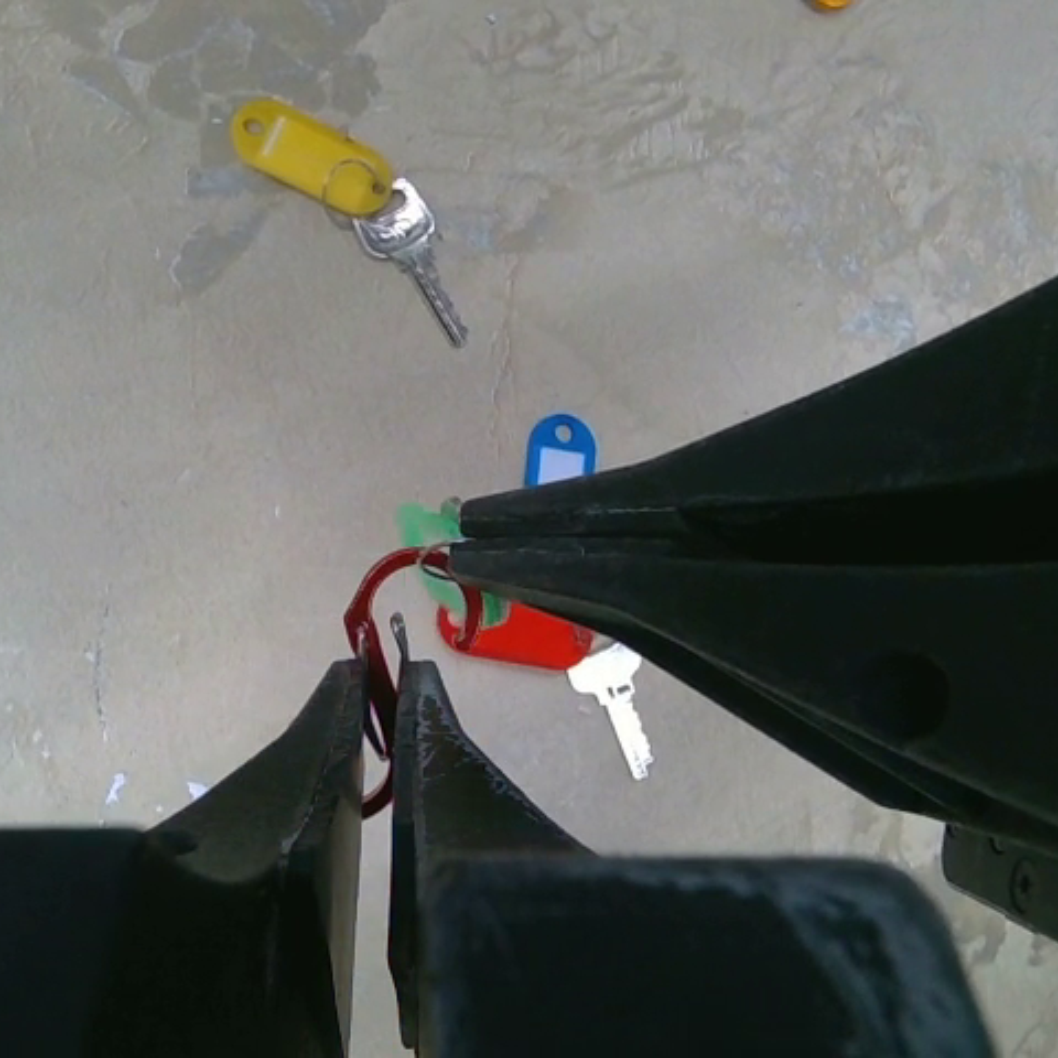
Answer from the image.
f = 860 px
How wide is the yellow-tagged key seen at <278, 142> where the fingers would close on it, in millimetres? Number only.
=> 21
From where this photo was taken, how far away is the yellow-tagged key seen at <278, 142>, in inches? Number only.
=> 9.7
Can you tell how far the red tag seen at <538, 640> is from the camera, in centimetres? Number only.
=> 26.3
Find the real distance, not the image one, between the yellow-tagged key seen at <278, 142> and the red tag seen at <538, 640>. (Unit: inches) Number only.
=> 6.5
